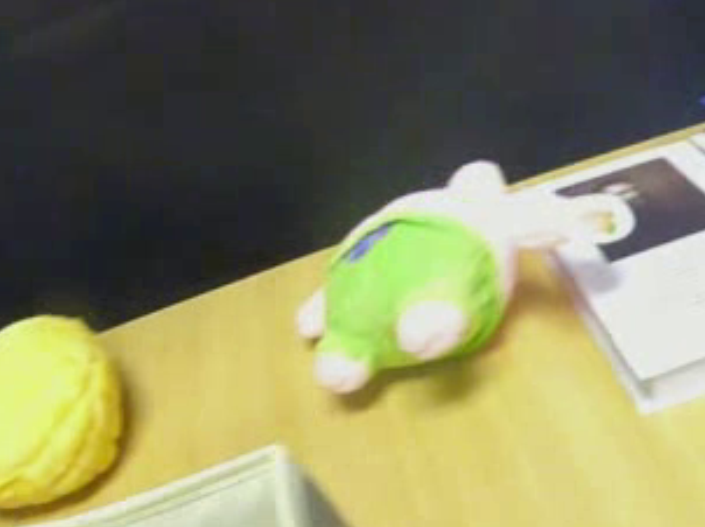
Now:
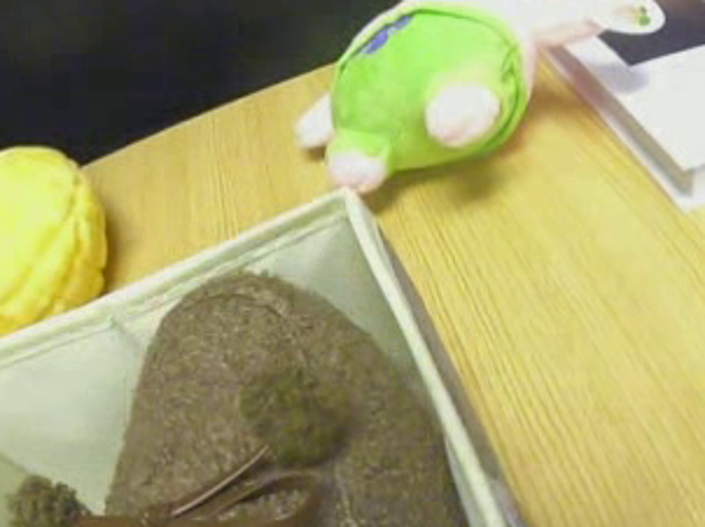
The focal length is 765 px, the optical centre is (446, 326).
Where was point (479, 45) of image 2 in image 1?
[452, 258]
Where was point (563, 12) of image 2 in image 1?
[536, 220]
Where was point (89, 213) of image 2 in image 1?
[103, 389]
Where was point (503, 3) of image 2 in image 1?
[483, 206]
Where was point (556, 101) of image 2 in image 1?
[541, 295]
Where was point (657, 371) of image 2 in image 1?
out of view
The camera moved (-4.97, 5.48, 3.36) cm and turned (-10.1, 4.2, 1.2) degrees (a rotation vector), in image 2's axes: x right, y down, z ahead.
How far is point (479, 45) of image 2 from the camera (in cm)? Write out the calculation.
Match in image 1: (452, 258)
Lens distortion: too large to triangulate
Depth by eye ≈ 40.6 cm
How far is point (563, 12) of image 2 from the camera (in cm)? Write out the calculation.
Match in image 1: (536, 220)
Lens distortion: too large to triangulate
Depth by eye ≈ 42.3 cm
